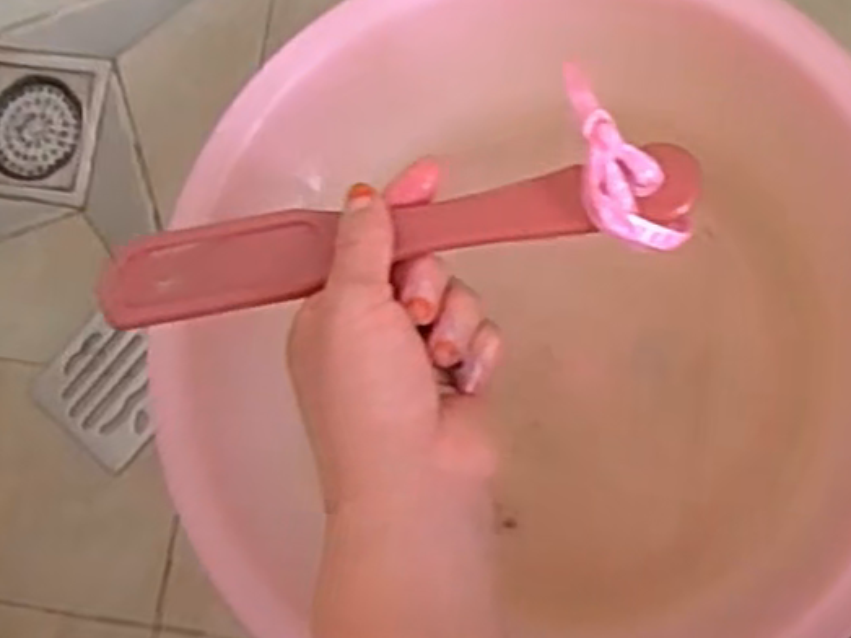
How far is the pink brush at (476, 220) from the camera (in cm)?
40.0
